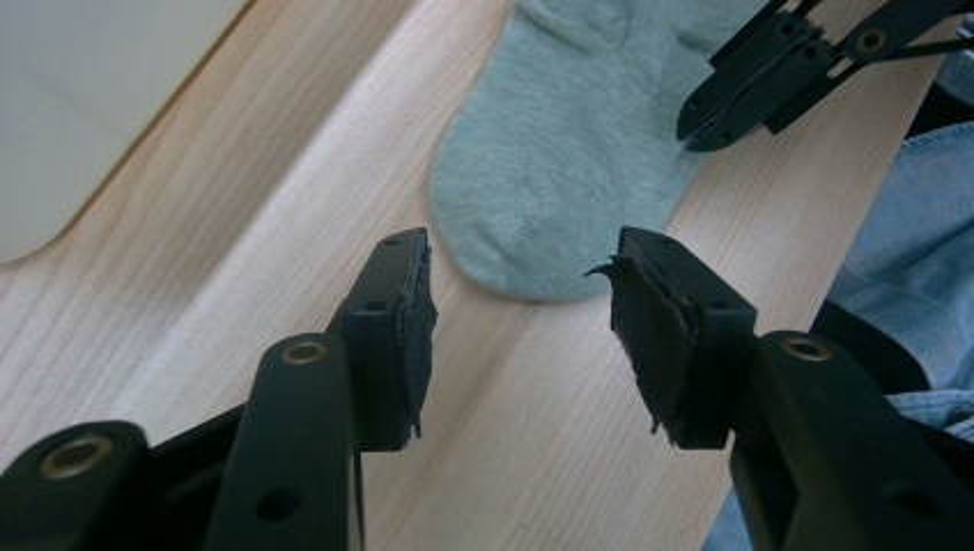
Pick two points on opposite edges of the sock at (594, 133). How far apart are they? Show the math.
Real size ≈ 7.8 cm
Opposite edges: (477, 87), (692, 173)
Size in pixels = √((692 - 477)² + (173 - 87)²) = 232 px
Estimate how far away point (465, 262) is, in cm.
15.2
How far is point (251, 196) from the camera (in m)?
0.156
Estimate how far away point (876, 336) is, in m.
0.220
